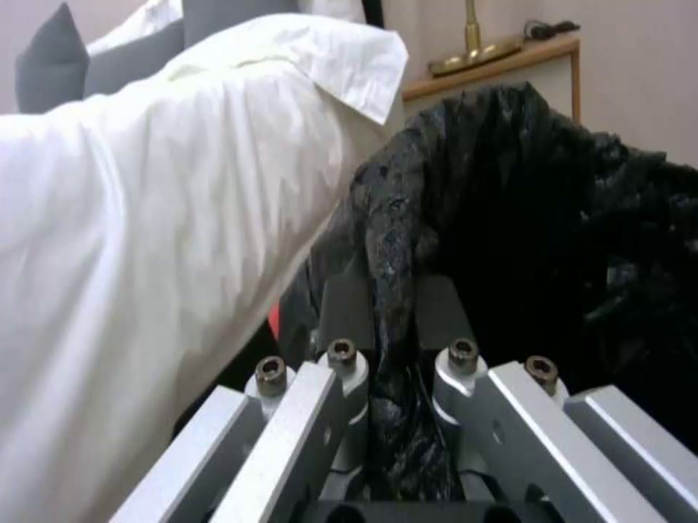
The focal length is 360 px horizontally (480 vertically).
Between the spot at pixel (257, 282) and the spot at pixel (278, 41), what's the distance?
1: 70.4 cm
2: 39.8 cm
2
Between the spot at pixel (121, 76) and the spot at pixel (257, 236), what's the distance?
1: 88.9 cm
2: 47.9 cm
1
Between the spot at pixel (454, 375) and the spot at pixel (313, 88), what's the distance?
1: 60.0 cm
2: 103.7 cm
1
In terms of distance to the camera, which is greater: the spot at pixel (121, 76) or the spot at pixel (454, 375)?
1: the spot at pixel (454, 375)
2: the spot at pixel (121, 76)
2
